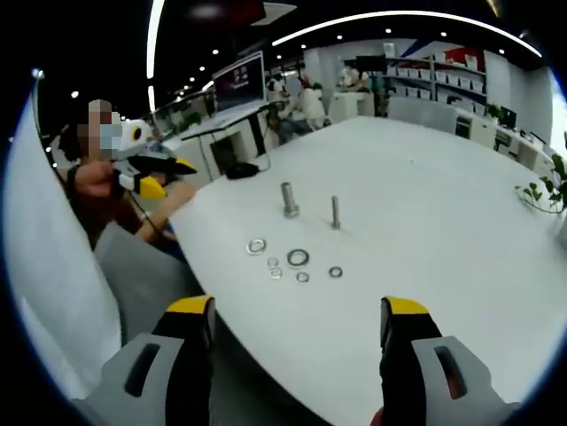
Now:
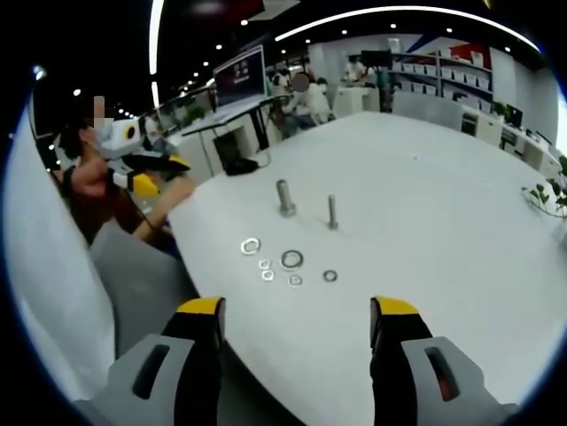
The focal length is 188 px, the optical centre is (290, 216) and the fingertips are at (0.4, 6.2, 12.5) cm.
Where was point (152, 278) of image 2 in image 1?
[156, 279]
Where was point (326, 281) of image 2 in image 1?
[331, 277]
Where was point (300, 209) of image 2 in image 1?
[303, 211]
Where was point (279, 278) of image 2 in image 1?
[286, 276]
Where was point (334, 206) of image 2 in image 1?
[337, 206]
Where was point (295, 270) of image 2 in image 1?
[301, 268]
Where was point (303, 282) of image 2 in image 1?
[310, 279]
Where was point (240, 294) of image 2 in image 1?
[247, 292]
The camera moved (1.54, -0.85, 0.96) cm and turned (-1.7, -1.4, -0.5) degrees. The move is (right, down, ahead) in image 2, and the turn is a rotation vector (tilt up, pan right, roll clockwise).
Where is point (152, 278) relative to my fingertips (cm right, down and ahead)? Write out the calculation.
Match in image 1: (156, 279)
Lens distortion: too large to triangulate
Depth by eye ≈ 23.3 cm
Right of the camera ≈ -22.5 cm
Down from the camera ≈ 10.0 cm
From the fingertips = (right, down, depth) − fingertips = (-22.5, 10.0, 23.3) − (0.4, 6.2, 12.5) = (-22.9, 3.8, 10.8) cm
Between the fingers? no
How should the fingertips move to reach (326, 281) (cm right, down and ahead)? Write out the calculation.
Match in image 1: (331, 277)
Lens distortion: small
Corrected for the turn = (331, 277) rotated by (1.7, 1.4, 0.5) degrees = (335, 272)
Shift in x = 335 − 326 = 9 px, too small to triangulate
Depth by eye ≈ 23.4 cm
Right of the camera ≈ 4.6 cm
Down from the camera ≈ 8.6 cm
From the fingertips = (right, down, depth) − fingertips = (4.6, 8.6, 23.4) − (0.4, 6.2, 12.5) = (4.2, 2.4, 10.9) cm
Between the fingers? no
